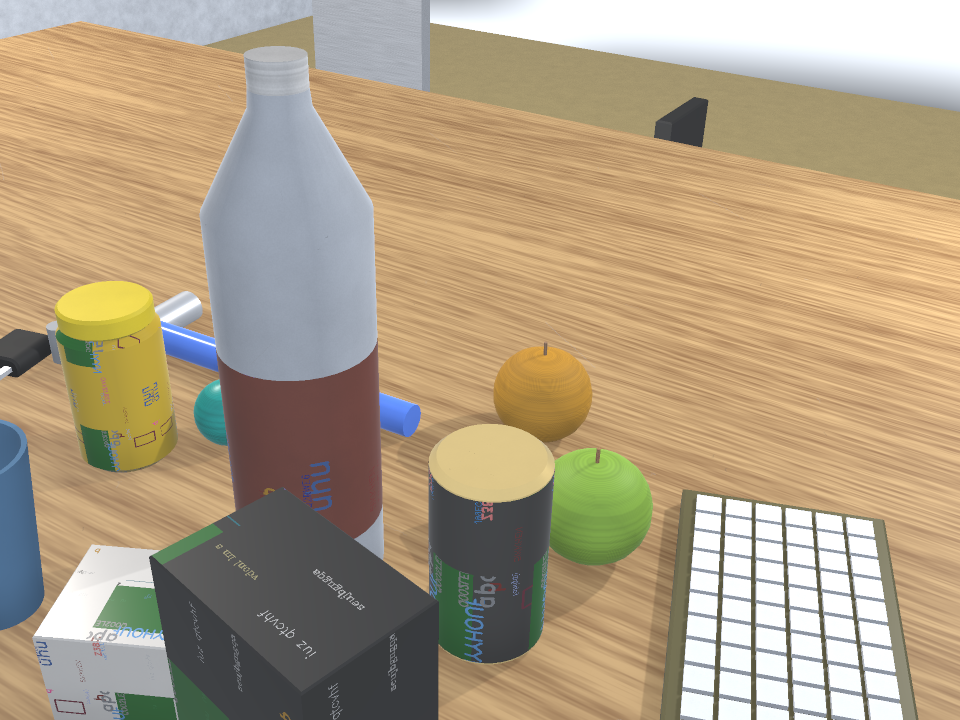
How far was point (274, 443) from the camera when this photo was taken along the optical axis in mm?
555

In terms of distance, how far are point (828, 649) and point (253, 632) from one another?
34.3 centimetres

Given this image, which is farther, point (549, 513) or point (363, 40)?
point (363, 40)

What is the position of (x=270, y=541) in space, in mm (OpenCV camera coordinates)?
(-83, 72, 410)

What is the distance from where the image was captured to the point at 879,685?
54.7 centimetres

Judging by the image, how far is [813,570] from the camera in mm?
623

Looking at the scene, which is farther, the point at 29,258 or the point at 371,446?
the point at 29,258

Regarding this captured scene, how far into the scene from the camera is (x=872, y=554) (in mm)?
637

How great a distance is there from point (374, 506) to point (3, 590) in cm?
21.0

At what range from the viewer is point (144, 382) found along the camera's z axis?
68.8 cm

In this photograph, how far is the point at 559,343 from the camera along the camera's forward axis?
0.889 m

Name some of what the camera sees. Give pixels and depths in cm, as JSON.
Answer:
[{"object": "bottle", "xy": [295, 305], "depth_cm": 51.3}, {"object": "jar", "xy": [116, 375], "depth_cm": 67.3}]

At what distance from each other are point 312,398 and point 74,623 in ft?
0.520

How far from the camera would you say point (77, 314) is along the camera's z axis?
66.3 cm

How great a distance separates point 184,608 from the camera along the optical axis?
39.4 centimetres

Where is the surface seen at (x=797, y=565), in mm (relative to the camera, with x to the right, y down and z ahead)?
(193, 125, 629)

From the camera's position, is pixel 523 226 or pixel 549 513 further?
pixel 523 226

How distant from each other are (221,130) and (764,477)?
907 millimetres
